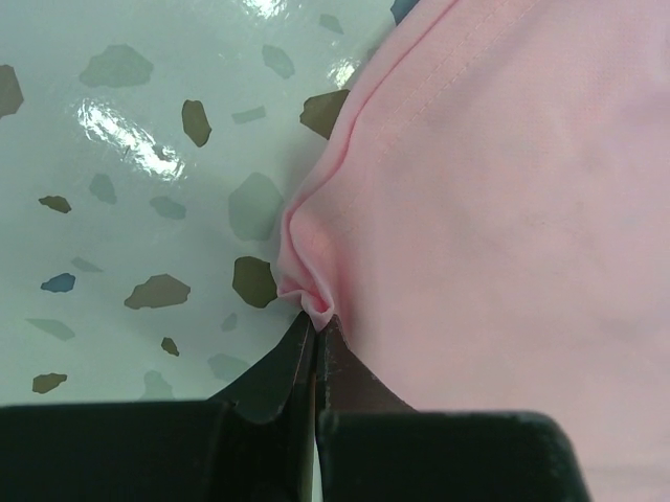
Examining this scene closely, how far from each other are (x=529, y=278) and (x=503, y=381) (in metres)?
0.050

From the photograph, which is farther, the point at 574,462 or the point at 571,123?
the point at 571,123

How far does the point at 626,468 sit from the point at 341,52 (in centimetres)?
25.2

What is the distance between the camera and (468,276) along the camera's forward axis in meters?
0.162

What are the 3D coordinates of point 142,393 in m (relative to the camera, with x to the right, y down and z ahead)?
(-0.077, 0.054, 0.157)

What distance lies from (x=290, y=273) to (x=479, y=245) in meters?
0.074

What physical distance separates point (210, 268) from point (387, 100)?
8.3 centimetres

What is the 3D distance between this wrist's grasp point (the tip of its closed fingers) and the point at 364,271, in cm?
2.5

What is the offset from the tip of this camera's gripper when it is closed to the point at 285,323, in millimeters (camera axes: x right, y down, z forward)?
(-14, 2, 9)

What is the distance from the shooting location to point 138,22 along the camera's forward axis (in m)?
0.116

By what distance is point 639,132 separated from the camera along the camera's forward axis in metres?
0.154

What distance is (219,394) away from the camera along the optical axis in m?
0.078

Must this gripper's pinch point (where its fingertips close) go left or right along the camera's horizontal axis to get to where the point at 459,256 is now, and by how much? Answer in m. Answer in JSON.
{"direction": "right", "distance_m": 0.054}

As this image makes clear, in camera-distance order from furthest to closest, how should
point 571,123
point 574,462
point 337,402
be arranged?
point 571,123
point 337,402
point 574,462

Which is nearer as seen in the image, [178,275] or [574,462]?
[574,462]

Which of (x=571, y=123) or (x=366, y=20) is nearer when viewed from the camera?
(x=366, y=20)

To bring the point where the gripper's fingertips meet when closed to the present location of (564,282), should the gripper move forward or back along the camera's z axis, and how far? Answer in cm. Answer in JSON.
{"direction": "forward", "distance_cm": 2.3}

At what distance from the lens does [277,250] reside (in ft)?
0.480

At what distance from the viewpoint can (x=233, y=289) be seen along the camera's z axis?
0.487ft

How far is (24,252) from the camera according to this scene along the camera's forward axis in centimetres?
13.2

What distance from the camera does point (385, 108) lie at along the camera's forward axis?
13.5cm

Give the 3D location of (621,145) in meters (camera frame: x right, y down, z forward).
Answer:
(0.107, -0.042, 0.154)

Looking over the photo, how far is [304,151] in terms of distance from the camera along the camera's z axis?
0.447ft

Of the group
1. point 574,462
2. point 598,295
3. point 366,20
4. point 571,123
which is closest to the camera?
point 574,462

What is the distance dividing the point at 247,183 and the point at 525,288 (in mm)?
118

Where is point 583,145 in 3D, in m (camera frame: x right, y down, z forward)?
(0.091, -0.041, 0.152)
